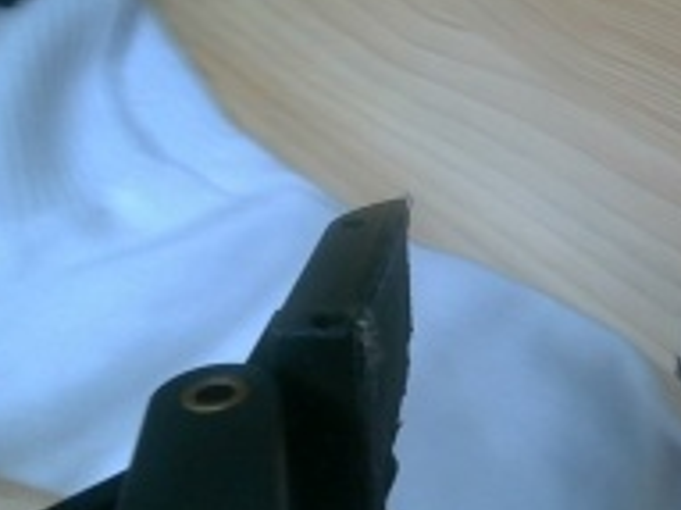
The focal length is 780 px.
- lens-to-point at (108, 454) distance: 7.1 inches
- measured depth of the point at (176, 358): 7.3 inches
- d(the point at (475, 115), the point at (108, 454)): 4.6 inches
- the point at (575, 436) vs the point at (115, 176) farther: The point at (115, 176)
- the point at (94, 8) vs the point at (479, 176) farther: The point at (94, 8)
